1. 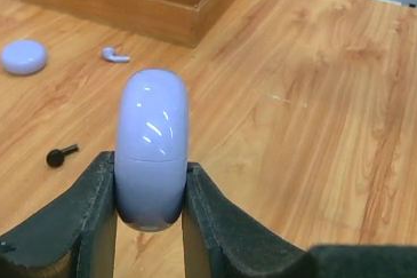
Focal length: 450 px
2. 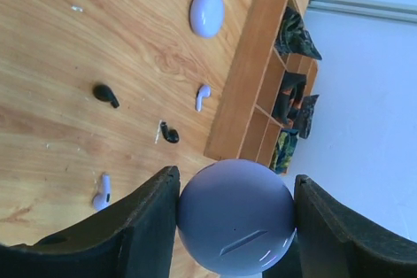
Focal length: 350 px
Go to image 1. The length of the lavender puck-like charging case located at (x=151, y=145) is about 46 millimetres.
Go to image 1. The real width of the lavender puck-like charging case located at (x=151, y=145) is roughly 20 millimetres.
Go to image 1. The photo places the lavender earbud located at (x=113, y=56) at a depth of 496 millimetres.
